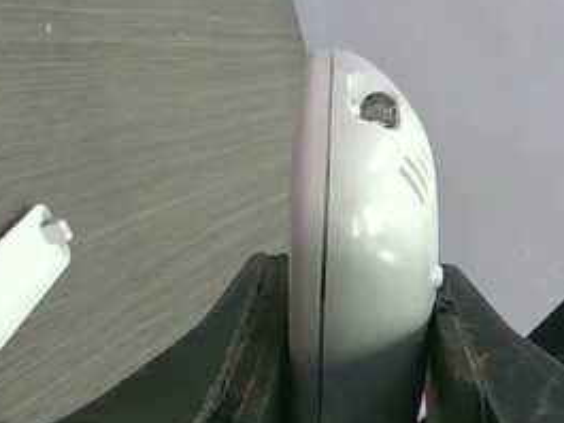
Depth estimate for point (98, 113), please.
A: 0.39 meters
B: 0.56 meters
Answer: A
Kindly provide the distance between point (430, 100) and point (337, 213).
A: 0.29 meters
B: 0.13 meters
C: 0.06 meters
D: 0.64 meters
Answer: D
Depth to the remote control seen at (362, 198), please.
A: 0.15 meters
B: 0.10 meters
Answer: B
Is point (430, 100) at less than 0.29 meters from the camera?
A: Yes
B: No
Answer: B
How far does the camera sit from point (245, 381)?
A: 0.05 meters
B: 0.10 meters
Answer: B
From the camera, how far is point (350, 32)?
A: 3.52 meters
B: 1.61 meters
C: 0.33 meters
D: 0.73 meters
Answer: D
